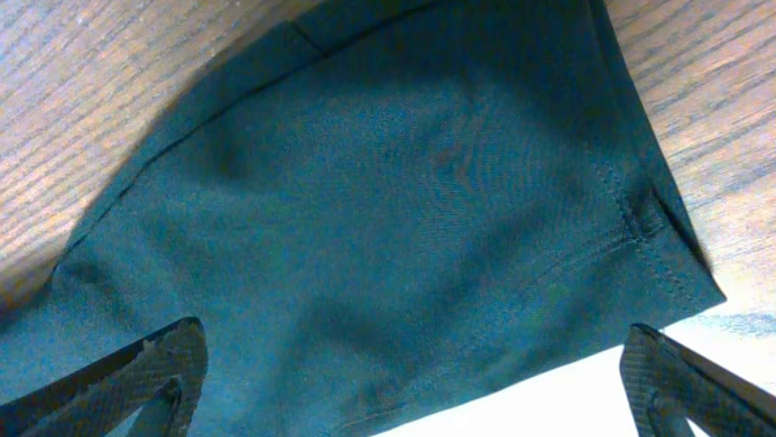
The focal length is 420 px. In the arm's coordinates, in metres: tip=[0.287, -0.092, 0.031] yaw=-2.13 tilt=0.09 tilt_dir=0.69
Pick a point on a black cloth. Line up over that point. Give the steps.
Black cloth: at (395, 200)
Going straight down, the gripper lands at: (425, 255)
Offset right in the image ≈ -0.009 m
Offset up in the image ≈ 0.019 m
Image right, in the arm's axes = (cos(yaw), sin(yaw)) = (cos(-2.13), sin(-2.13)) = (-0.531, -0.848)
Image up, in the arm's axes = (-sin(yaw), cos(yaw)) = (0.848, -0.531)
Move = offset right × image right + offset up × image up = -0.009 × (-0.531, -0.848) + 0.019 × (0.848, -0.531) = (0.021, -0.002) m
New position = tip + move = (0.287, -0.092) + (0.021, -0.002) = (0.308, -0.094) m
Length of the move = √(0.021² + (-0.002)²) = 0.021 m
Lined up before moving (within 0.02 m)? 0.021 ≥ 0.02, so no
